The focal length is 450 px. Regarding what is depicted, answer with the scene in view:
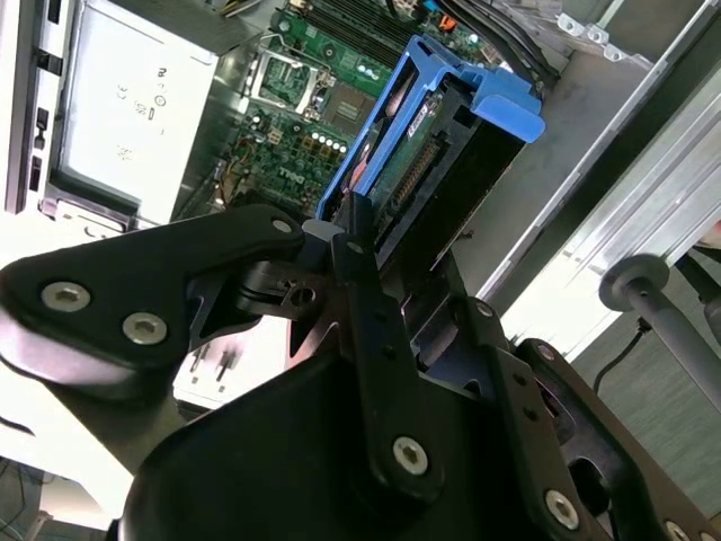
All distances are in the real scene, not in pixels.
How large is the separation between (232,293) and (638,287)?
54.9 centimetres

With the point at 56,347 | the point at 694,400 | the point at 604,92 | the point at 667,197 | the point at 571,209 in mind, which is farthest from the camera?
the point at 694,400

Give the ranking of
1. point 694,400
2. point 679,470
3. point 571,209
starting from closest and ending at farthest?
1. point 571,209
2. point 694,400
3. point 679,470

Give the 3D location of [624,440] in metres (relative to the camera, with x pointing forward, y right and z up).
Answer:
(0.094, 0.057, -0.037)

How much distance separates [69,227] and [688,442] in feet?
8.92

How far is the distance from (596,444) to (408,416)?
52 millimetres

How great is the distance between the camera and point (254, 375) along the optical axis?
62.7 centimetres

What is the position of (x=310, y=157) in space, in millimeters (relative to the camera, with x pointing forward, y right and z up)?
(439, -48, 109)

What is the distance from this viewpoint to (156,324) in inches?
2.72

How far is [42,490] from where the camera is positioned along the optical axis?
2.08 metres

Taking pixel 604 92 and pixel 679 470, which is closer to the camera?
pixel 604 92

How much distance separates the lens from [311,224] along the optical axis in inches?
5.02

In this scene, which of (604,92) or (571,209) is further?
(604,92)

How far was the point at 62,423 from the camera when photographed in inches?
2.53

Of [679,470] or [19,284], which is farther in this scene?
[679,470]

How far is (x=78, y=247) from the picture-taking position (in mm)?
75

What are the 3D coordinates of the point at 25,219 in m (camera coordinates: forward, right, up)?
(0.309, -0.234, 0.034)

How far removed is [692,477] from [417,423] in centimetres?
303.0

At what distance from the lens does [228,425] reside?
64mm

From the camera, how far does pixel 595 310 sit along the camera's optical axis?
0.57 metres

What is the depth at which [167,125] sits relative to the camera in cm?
28.4

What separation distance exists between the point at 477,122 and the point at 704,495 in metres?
3.19

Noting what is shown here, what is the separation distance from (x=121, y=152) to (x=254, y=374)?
0.40 m
